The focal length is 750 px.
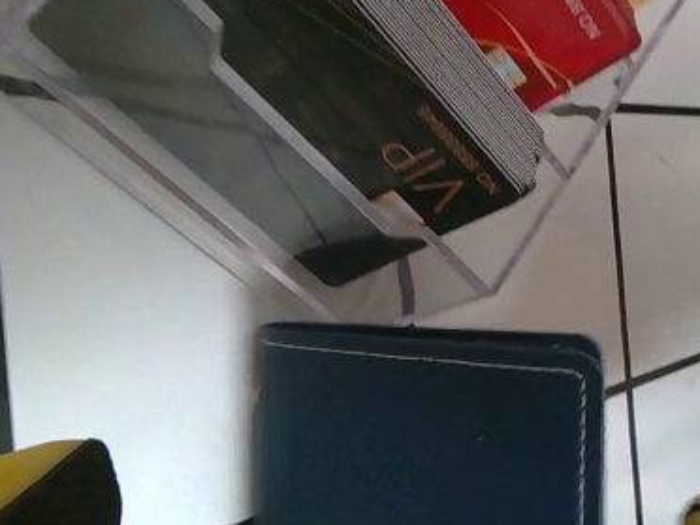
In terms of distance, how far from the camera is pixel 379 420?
15.7 cm

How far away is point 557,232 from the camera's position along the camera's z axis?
0.240m

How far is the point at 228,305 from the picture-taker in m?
0.173

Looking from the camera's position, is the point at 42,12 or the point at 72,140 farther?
the point at 72,140

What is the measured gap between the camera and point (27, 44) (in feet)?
0.484

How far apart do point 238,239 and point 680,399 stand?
198mm

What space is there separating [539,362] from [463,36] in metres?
0.063

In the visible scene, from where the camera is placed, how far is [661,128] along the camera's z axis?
0.278 metres

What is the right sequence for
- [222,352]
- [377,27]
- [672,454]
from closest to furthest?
[377,27] → [222,352] → [672,454]

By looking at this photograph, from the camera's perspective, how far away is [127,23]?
0.422 ft

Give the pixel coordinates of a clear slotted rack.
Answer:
[290, 202]

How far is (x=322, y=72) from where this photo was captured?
0.131 meters

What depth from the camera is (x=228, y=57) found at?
13.0cm

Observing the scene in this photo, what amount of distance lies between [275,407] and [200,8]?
0.290 feet

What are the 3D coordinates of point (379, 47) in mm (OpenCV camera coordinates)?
(5, -37, 127)

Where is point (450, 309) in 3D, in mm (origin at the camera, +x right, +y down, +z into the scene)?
(29, 13, 213)

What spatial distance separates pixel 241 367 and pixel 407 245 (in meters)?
0.048
